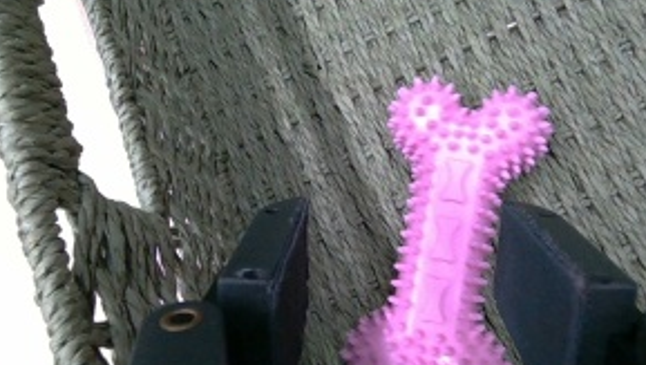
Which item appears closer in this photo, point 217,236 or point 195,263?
point 195,263

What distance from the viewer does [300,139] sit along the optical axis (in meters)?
0.211

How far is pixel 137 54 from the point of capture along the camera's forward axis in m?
0.173

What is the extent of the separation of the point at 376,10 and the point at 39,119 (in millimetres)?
151

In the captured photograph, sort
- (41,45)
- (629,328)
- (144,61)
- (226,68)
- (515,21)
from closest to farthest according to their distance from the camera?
(629,328)
(41,45)
(144,61)
(515,21)
(226,68)

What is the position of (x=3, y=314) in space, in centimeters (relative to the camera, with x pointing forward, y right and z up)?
(23.4, -14.9, -6.2)

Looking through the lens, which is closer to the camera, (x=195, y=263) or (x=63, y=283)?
(x=63, y=283)

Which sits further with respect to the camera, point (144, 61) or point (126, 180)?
point (126, 180)

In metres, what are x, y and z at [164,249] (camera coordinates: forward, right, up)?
(0.133, -0.042, -0.018)

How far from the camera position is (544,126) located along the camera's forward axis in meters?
0.165

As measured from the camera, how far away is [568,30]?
194mm

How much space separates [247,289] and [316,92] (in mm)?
152

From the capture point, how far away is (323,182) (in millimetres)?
204

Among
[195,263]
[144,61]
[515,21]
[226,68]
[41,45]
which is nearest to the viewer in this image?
[41,45]

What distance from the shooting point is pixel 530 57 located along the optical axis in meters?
0.195

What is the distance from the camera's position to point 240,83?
0.222 m

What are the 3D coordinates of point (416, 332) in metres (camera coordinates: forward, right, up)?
(0.158, 0.031, -0.050)

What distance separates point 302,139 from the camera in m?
0.211

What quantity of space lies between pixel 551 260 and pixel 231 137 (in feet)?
0.534

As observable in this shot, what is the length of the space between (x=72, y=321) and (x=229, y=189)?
12.2 cm

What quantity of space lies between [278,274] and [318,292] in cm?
12.5

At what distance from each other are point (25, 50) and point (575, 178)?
18.0 centimetres

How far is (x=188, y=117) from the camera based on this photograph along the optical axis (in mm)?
201
